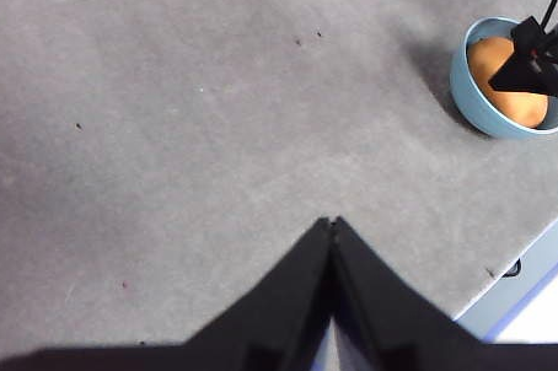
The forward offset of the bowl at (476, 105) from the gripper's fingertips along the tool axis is 34.6cm.
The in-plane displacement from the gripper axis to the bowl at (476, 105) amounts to 12.3cm right and 8.1cm down.
